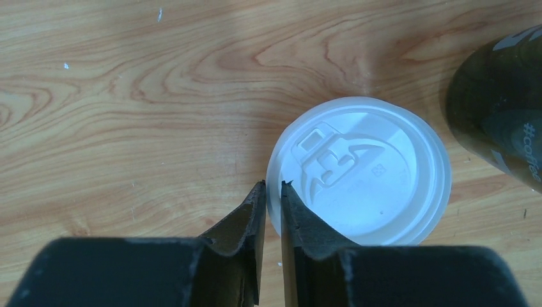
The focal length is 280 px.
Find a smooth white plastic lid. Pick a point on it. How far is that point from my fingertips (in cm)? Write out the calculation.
Where the fingertips would meet: pixel (273, 188), depth ≈ 14.9 cm
Smooth white plastic lid: pixel (360, 156), depth ≈ 14.4 cm
Ahead = object depth - fingertip depth = 14.4 - 14.9 = -0.5 cm
Right of the fingertips ≈ 4.5 cm
Down from the fingertips ≈ -1.7 cm
Straight-line distance = sqrt(ahead^2 + right^2 + down^2) = sqrt((-0.5)^2 + 4.5^2 + (-1.7)^2) = 4.8 cm
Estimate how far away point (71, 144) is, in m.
0.174
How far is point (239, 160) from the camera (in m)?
0.175
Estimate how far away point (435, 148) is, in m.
0.137
